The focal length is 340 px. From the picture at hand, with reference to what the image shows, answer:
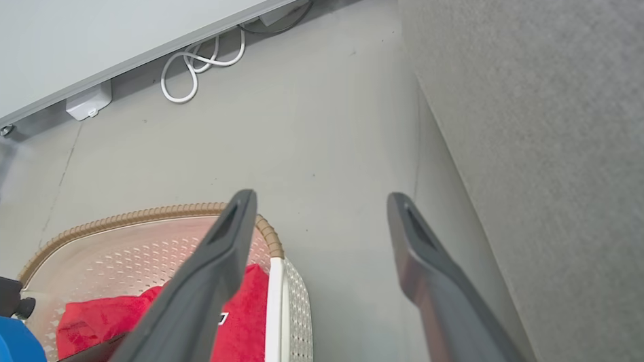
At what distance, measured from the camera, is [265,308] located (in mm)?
303

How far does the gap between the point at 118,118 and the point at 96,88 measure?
0.306 ft

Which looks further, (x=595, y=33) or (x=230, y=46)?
(x=230, y=46)

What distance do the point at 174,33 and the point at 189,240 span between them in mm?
447

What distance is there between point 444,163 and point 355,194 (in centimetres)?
12.2

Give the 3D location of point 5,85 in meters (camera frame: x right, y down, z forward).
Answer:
(-0.615, -0.186, 0.621)

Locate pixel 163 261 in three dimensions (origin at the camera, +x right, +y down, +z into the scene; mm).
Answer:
(-186, 94, 386)

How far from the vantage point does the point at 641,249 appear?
3.85 inches

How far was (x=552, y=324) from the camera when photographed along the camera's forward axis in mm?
165

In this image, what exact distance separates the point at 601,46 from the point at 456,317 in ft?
0.336

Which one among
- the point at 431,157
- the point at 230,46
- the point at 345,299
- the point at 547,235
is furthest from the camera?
the point at 230,46

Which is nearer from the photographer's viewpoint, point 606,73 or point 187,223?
point 606,73

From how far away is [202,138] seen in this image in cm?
58.3

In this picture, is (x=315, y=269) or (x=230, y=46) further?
(x=230, y=46)

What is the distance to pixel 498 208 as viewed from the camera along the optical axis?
207 millimetres

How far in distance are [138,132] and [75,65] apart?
171 millimetres

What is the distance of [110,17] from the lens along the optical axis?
1.845ft

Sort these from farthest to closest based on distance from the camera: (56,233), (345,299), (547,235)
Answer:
(56,233), (345,299), (547,235)

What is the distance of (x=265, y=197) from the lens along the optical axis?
0.481 m

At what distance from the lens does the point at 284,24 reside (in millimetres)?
675

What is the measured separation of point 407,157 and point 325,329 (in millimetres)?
242

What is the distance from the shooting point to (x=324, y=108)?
53.6 centimetres

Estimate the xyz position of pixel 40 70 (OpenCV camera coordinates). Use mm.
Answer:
(-534, -210, 613)
